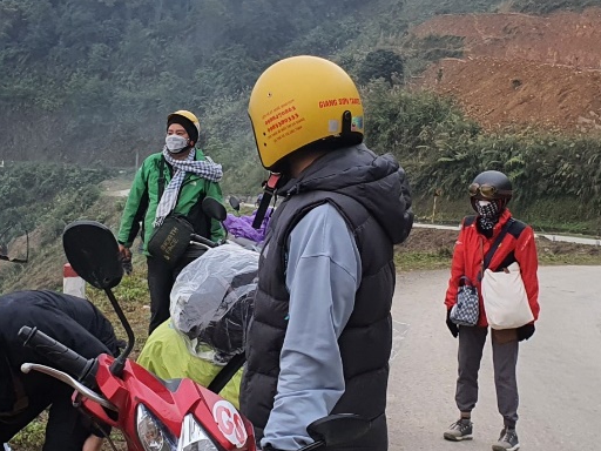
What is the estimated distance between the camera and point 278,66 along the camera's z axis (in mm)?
2444

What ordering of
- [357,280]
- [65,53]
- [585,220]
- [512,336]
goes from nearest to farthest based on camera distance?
[357,280] < [512,336] < [585,220] < [65,53]

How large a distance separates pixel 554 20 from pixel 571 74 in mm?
13713

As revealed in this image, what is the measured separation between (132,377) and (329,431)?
0.45 metres

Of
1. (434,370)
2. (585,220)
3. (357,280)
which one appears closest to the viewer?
(357,280)

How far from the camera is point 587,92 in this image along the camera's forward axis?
34878 mm

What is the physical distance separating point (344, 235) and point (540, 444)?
15.2 feet

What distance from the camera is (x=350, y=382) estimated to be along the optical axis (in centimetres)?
244

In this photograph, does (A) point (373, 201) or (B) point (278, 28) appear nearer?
(A) point (373, 201)

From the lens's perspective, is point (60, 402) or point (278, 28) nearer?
point (60, 402)

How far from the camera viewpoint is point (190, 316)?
3.31 meters

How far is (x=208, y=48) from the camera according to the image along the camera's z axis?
6404cm

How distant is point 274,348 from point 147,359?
112 centimetres

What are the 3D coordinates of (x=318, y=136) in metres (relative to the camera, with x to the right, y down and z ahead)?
(0.05, -0.24, 2.46)

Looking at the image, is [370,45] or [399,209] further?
[370,45]

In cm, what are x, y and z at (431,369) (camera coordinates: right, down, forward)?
(121, 135, 838)

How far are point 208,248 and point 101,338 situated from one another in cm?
70

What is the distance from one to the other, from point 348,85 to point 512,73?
37.9m

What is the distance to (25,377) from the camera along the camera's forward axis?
2948 millimetres

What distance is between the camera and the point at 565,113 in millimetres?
34195

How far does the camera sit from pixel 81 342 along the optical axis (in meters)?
3.05

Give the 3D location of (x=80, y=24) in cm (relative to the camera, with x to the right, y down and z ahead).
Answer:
(-1611, -1466, 6362)

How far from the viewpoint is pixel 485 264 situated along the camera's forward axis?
6006 mm
